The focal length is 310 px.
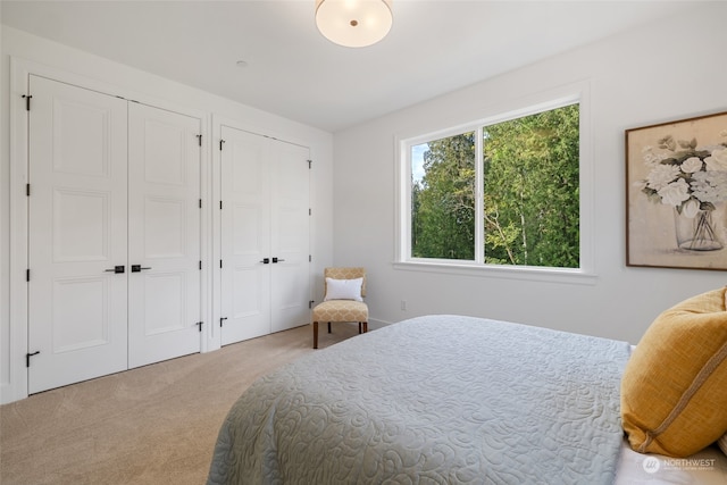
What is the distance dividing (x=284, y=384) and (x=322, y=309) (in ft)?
7.07

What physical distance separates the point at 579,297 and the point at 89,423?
11.7ft

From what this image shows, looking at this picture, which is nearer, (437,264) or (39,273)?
(39,273)

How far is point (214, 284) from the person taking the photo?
3.21 meters

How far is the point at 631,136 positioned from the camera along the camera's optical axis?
86.1 inches

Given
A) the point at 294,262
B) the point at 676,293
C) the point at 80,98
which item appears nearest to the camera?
the point at 676,293

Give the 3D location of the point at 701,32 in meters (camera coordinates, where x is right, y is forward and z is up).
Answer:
(2.19, 1.98, 1.36)

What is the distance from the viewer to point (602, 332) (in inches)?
92.0

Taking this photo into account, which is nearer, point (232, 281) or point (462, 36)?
point (462, 36)

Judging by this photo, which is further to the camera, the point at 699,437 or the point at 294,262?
the point at 294,262

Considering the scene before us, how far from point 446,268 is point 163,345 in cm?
288

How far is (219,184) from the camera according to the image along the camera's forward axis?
324cm

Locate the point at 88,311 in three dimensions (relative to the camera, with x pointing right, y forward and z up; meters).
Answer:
(-2.24, 2.49, -0.56)

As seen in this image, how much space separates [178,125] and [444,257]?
3.04 m

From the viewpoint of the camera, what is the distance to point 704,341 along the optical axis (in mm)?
713

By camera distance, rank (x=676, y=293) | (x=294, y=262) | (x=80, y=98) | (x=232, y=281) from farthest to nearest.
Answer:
(x=294, y=262), (x=232, y=281), (x=80, y=98), (x=676, y=293)

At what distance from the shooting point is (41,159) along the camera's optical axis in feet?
7.47

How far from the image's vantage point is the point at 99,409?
6.79 feet

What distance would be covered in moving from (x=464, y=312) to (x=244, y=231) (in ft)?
8.31

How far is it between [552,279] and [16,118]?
168 inches

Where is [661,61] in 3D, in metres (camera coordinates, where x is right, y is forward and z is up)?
(2.05, 2.10, 1.24)

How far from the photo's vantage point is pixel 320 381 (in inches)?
41.8

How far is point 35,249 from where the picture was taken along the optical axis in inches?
89.0
